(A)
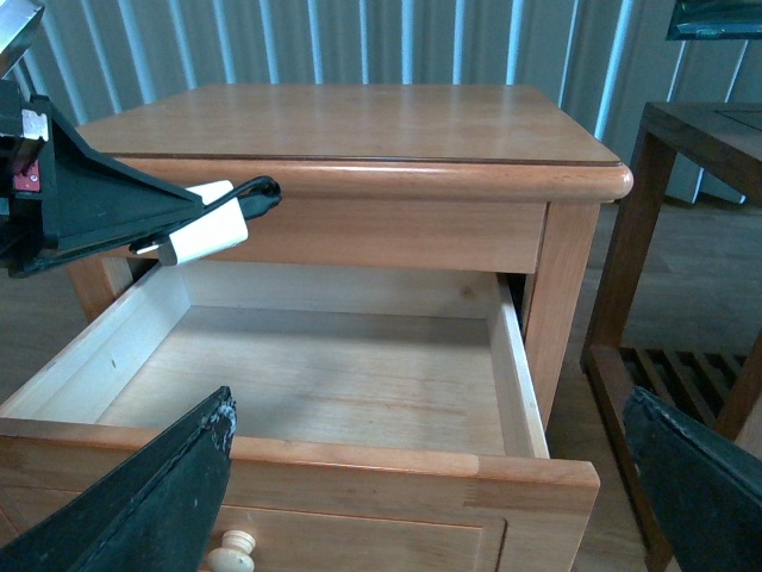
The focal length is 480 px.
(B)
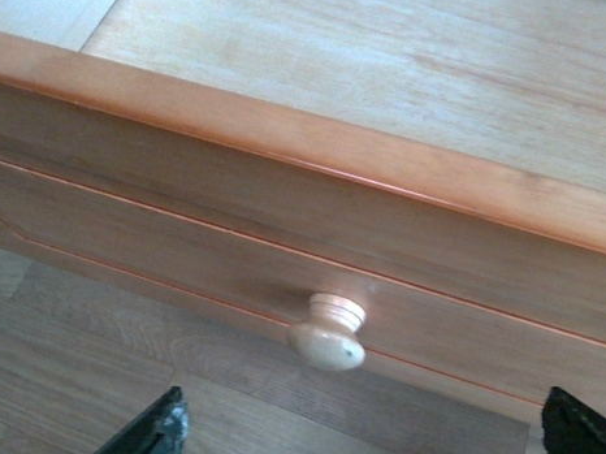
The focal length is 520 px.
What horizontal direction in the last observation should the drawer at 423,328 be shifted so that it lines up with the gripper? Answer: Left.
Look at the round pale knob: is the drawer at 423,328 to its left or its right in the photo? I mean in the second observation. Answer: Right.
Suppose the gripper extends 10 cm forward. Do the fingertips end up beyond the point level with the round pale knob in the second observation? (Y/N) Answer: Y.
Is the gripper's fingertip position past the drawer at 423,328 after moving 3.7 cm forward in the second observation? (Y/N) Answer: N.
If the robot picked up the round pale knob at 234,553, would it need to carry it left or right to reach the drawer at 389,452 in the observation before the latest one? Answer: Right.
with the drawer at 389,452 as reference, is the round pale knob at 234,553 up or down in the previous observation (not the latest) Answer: Down.
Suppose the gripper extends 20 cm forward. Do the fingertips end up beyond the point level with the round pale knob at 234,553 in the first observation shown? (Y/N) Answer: Y.
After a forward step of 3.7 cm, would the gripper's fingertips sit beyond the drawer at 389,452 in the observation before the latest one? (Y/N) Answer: N.
